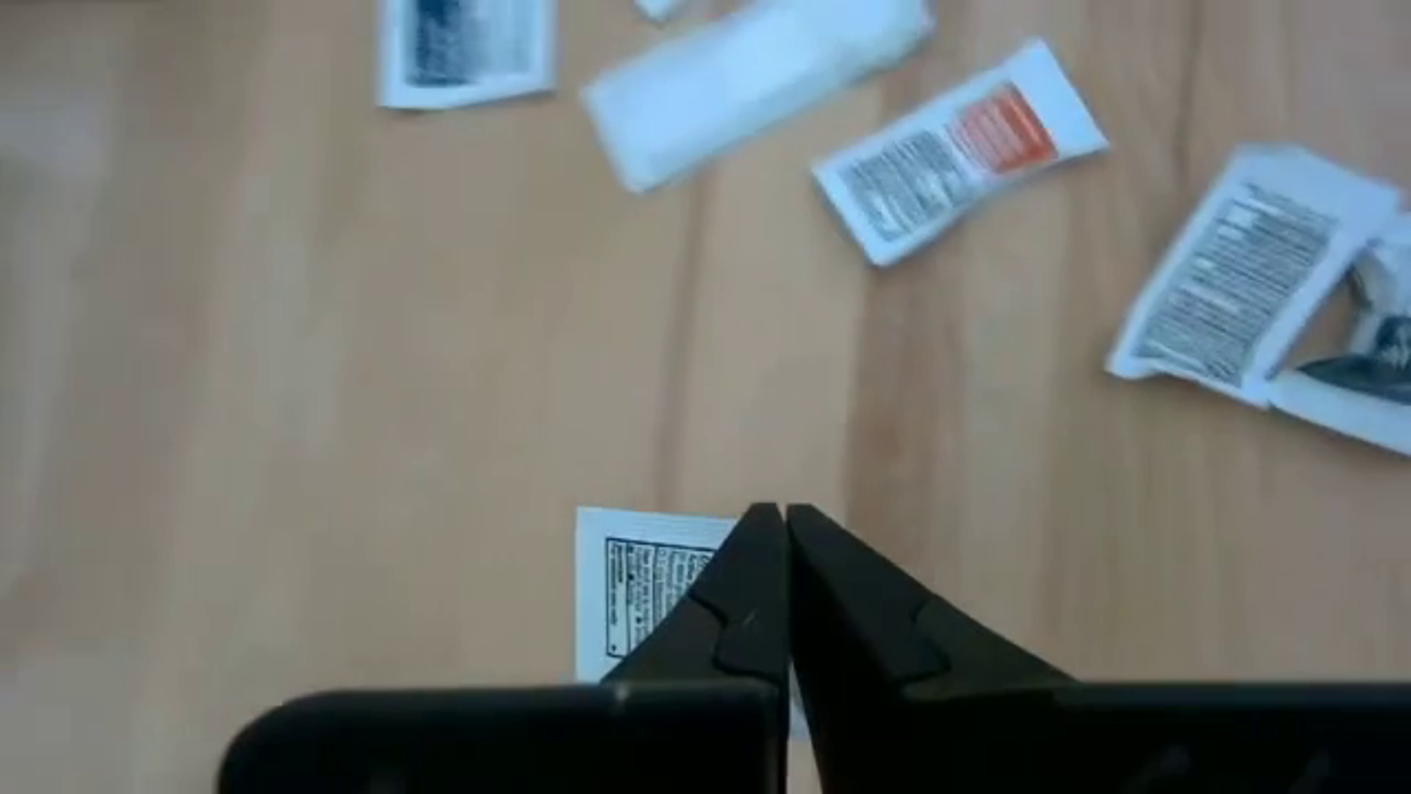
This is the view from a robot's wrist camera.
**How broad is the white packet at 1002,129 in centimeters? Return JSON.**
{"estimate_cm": 2.8}

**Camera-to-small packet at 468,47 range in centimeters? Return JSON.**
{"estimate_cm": 20.0}

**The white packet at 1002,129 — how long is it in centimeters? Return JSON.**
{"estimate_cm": 6.3}

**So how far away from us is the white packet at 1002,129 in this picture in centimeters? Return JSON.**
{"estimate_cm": 17.2}

